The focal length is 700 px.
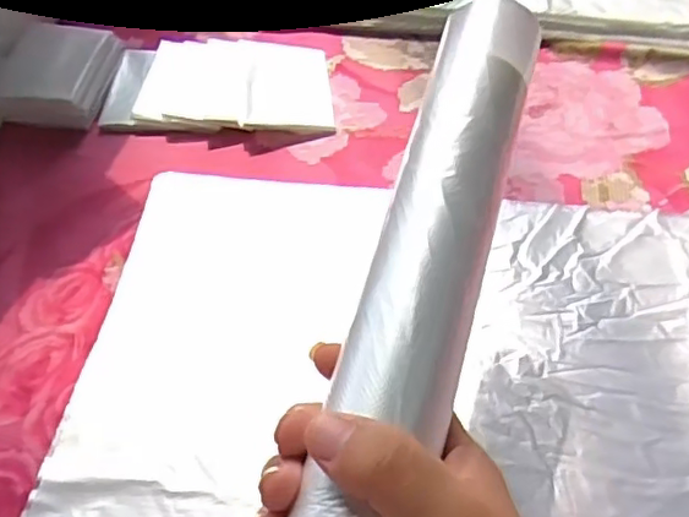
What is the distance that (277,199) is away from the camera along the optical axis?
438mm

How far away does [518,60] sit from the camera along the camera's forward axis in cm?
27.9

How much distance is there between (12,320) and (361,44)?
30.5 cm

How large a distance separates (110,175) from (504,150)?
11.15 inches

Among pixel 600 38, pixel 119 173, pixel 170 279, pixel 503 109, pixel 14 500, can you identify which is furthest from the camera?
pixel 600 38

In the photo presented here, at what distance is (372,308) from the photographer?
0.232 m

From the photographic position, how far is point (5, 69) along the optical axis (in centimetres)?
47.0

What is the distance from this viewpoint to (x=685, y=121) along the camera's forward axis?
45.6 centimetres

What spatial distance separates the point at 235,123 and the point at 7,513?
10.34 inches

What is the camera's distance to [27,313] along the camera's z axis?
393 mm

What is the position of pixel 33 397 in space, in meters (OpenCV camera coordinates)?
(-0.162, 0.072, 0.362)

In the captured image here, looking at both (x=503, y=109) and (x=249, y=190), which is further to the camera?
(x=249, y=190)

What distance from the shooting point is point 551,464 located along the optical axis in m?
0.331

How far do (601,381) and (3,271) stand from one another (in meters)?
0.337

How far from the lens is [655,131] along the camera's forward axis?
1.486 feet

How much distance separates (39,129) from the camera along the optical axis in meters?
0.482

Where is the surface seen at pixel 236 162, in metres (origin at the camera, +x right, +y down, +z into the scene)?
(-0.070, -0.063, 0.457)

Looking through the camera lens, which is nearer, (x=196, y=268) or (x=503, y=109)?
(x=503, y=109)

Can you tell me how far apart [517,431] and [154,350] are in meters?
0.193

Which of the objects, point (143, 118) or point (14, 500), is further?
point (143, 118)

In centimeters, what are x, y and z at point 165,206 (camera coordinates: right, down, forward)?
(-11.1, -3.2, 43.3)

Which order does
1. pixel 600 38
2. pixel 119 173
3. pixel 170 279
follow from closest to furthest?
pixel 170 279
pixel 119 173
pixel 600 38

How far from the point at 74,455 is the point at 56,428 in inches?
0.78
